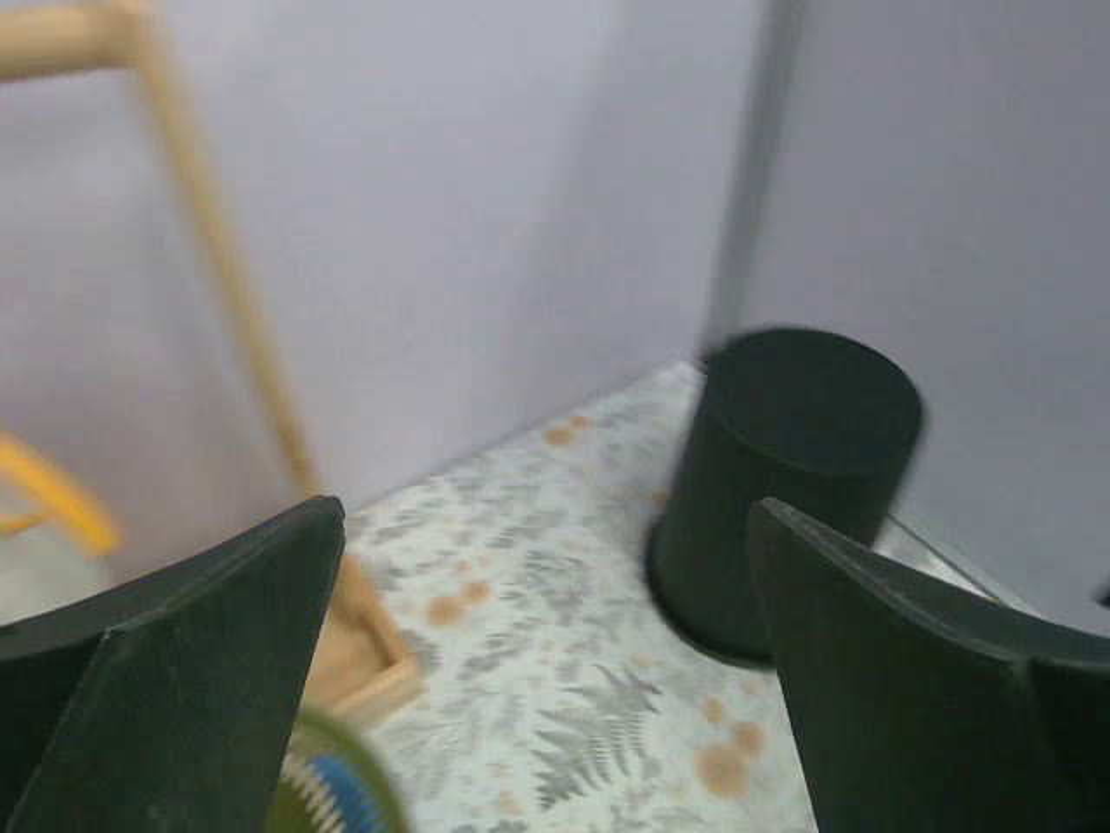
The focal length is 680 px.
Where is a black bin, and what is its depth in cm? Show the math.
Location: (807, 420)
Opposite edges: (680, 463), (879, 531)
Apparent span = sqrt((879 - 680)^2 + (531 - 463)^2) = 210 px
Actual span: about 17.4 cm
Distance = focal length * actual span / apparent span = 680 * 17.4 / 210 = 56.3 cm
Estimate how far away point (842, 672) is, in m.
0.10
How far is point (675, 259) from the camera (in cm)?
89.7
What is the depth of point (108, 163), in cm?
46.3
